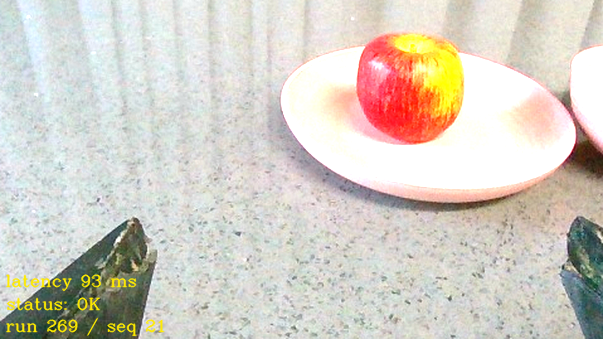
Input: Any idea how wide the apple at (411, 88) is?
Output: ~2.7 in.
